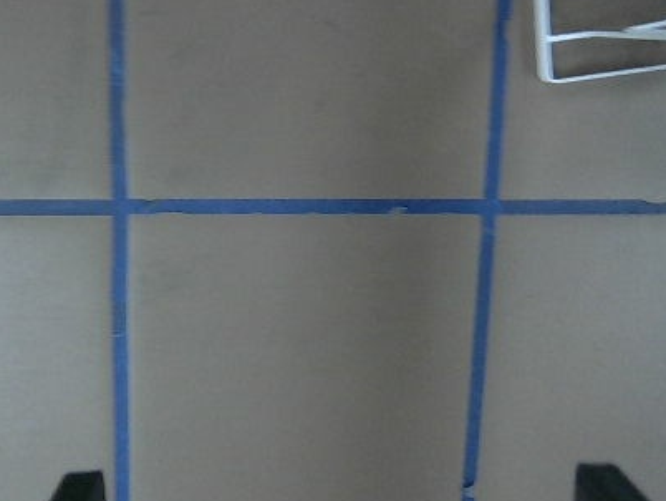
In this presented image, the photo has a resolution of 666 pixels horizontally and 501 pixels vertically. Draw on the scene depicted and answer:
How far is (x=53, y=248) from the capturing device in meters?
0.480

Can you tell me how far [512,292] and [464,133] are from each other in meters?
0.112

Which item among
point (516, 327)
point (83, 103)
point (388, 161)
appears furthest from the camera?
point (516, 327)

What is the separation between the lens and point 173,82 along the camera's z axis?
1.527 feet

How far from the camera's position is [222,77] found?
468mm

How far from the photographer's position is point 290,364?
0.517 m

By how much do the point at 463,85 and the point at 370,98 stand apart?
0.195ft

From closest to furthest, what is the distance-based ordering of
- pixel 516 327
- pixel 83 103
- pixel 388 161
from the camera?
pixel 83 103 < pixel 388 161 < pixel 516 327

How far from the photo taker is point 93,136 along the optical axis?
467 millimetres

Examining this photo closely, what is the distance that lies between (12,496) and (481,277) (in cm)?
34.6

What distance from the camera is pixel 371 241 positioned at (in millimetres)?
504

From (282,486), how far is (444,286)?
0.177 metres

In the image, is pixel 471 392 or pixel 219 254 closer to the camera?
pixel 219 254

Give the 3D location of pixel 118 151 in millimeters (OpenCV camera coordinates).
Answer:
(-134, -61, 471)

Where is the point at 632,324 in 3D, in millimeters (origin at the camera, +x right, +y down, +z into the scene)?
(201, 49, 540)

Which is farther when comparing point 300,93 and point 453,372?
point 453,372

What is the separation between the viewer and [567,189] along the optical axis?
512 mm

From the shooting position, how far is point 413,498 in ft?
1.805

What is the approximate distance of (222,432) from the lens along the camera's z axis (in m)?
0.522

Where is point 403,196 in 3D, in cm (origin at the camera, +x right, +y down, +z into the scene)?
(4.5, -3.5, 50.0)

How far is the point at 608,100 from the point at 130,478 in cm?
40.1

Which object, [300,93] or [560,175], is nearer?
[300,93]

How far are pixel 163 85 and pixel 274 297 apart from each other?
15.3cm
